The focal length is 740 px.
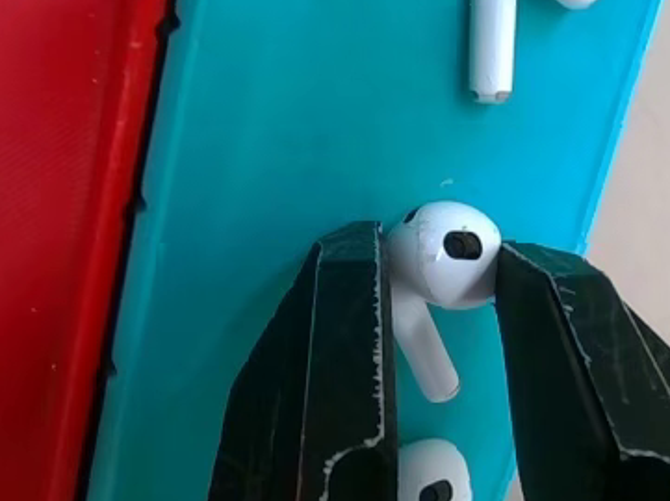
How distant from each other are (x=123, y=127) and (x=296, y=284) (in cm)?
2.6

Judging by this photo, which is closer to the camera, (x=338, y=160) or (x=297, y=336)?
(x=297, y=336)

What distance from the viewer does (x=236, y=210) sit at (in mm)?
95

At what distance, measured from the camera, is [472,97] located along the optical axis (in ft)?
0.353

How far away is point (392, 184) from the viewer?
10.7 centimetres

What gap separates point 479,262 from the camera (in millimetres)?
94

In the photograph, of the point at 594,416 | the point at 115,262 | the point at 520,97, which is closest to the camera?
the point at 594,416

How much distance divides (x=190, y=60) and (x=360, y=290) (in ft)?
0.105

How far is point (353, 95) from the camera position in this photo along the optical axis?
99mm

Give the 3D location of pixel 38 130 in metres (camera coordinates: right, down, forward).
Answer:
(-0.034, -0.014, 0.088)

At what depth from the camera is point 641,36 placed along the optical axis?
0.117 meters

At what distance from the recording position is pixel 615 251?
0.458ft

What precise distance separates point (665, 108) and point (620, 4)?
0.030 meters

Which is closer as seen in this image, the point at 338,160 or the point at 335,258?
the point at 335,258

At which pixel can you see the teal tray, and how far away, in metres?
(305, 49), 0.093 metres

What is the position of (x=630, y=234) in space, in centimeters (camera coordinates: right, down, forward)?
(5.8, -0.3, 14.0)

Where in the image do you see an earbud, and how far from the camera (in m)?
(451, 244), 0.094 m

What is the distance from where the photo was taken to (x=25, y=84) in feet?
0.282

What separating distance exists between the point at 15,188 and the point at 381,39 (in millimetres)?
50
